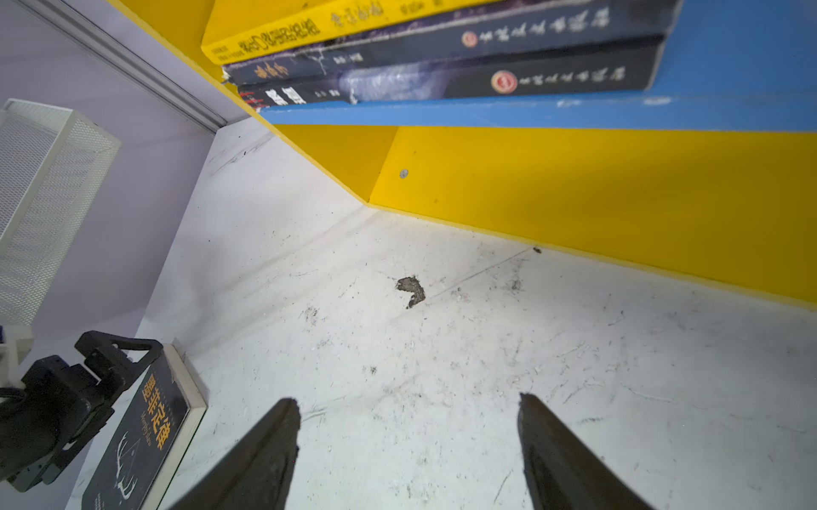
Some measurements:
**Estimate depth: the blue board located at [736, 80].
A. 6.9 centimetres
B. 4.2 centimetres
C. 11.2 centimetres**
A

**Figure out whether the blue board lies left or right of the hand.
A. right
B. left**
A

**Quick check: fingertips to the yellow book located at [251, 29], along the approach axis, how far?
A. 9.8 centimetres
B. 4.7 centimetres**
A

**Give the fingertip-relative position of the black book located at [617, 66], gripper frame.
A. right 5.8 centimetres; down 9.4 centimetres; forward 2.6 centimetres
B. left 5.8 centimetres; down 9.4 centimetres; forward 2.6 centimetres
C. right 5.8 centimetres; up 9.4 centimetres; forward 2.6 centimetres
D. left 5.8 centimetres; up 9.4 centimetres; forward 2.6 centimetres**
C

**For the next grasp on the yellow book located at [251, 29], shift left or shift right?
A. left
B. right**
A

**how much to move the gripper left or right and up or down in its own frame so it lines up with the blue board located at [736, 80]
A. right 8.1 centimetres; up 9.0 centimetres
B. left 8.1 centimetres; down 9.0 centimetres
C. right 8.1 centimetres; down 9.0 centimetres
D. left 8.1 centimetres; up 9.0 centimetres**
A

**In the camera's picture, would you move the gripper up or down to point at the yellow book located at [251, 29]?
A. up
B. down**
A

